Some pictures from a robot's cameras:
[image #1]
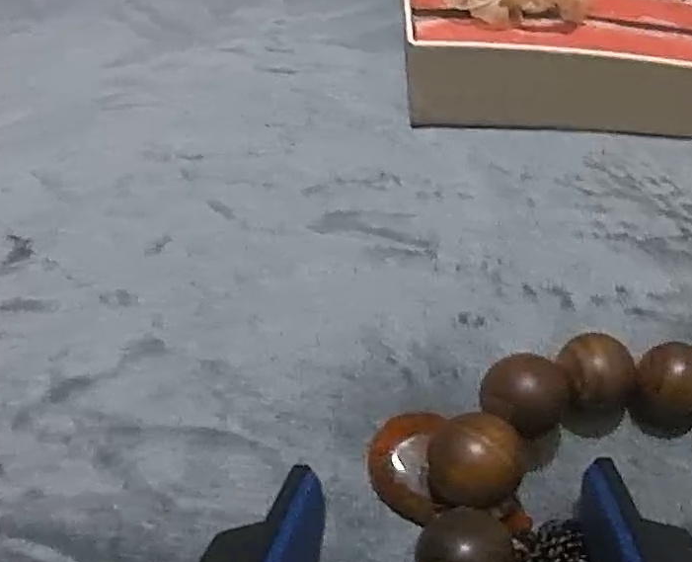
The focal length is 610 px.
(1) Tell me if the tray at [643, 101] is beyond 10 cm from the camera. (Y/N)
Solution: Y
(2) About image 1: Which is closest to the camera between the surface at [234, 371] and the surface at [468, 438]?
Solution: surface at [468, 438]
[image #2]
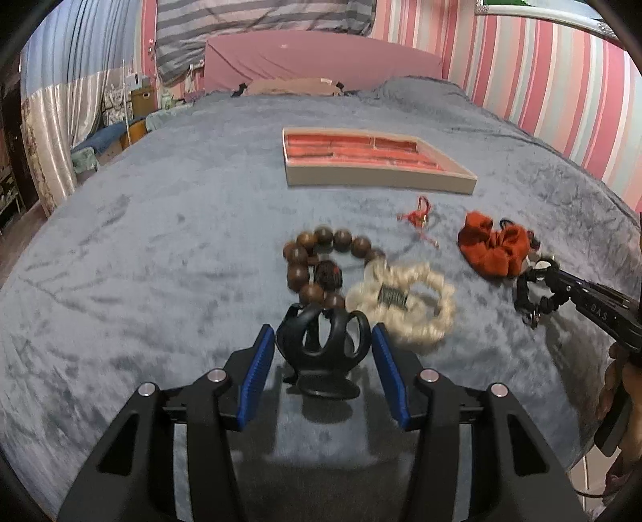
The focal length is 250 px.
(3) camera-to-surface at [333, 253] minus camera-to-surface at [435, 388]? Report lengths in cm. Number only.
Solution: 17.2
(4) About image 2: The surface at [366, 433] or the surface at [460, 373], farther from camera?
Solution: surface at [460, 373]
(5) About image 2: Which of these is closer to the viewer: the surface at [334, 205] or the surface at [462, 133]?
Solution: surface at [334, 205]
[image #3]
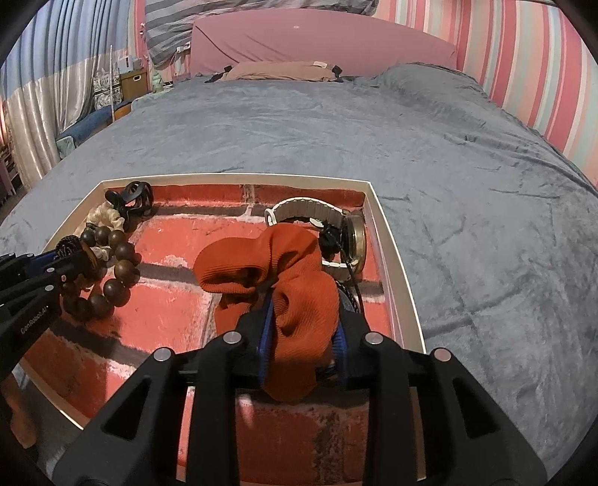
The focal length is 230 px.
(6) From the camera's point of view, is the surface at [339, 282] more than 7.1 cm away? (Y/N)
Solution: Y
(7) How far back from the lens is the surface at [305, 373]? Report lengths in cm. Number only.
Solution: 8.6
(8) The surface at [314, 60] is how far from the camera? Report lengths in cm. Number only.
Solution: 120.6
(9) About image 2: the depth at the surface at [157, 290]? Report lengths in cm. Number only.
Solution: 18.6
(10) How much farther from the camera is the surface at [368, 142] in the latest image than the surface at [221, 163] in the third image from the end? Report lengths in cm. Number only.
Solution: 16.5
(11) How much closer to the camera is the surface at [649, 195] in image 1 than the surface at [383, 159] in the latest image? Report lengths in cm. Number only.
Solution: 14.9
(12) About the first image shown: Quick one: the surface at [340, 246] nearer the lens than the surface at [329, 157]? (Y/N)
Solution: Y
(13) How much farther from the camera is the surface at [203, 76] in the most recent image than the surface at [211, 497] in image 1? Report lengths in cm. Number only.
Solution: 101.2
